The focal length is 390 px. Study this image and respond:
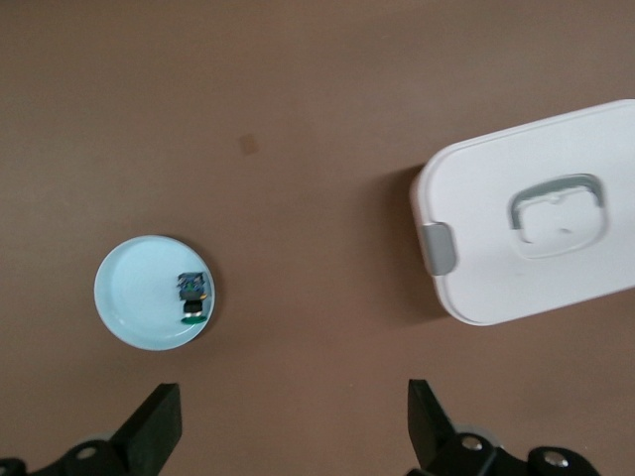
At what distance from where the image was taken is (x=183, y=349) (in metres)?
0.63

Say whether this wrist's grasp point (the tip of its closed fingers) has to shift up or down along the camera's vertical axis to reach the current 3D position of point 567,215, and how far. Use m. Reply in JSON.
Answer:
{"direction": "up", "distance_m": 0.095}

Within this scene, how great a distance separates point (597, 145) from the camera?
1.525 ft

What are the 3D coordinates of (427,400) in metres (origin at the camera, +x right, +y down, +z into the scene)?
(0.036, 0.053, 0.129)

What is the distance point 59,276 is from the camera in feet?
1.98

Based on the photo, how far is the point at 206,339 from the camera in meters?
0.63

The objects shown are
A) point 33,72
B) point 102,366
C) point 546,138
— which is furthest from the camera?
point 102,366

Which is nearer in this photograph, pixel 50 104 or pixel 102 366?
pixel 50 104

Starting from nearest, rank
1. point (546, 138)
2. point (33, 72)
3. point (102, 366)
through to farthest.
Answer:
point (546, 138) → point (33, 72) → point (102, 366)

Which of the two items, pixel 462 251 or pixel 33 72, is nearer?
pixel 462 251

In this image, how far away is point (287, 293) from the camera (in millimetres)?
628

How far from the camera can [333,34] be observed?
57.4 cm

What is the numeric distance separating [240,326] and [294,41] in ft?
1.49

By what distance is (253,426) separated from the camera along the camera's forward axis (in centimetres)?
65.9

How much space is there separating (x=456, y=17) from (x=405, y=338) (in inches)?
20.26

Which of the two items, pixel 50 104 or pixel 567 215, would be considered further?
pixel 50 104

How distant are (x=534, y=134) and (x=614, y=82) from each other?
28.5 centimetres

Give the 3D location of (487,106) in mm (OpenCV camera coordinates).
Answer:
(263, -214, 602)

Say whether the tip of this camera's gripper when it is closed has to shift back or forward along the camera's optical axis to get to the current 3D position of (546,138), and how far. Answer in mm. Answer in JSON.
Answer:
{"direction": "forward", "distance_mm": 297}

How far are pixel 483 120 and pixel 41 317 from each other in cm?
77.3

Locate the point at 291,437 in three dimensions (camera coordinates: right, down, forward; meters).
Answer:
(-0.051, 0.340, 0.665)

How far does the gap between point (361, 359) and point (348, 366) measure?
25 millimetres

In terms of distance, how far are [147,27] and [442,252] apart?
52.6 centimetres

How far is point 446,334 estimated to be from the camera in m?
0.65

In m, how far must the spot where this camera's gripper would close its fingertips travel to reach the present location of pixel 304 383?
0.52

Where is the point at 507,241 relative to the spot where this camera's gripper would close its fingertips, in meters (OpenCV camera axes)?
(0.243, -0.063, 0.313)

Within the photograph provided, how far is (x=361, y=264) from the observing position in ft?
2.06
